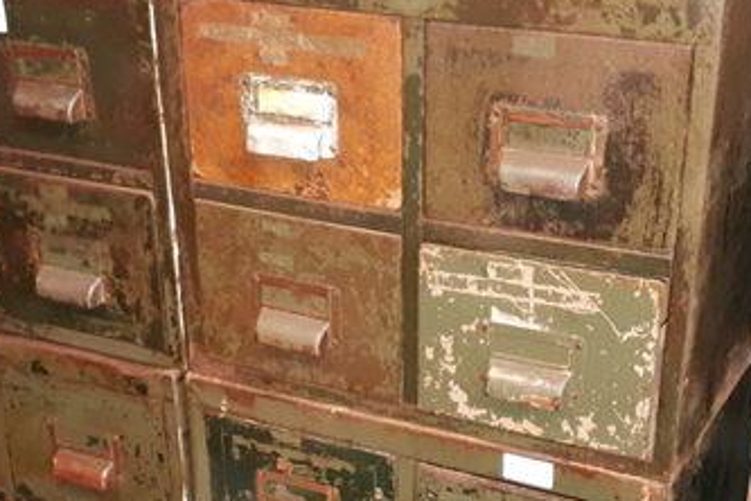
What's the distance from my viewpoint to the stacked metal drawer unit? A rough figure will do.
6 ft

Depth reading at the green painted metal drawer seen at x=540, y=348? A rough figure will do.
6 ft

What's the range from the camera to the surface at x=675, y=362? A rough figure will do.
6 ft

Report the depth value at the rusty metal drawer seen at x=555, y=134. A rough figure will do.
5 ft

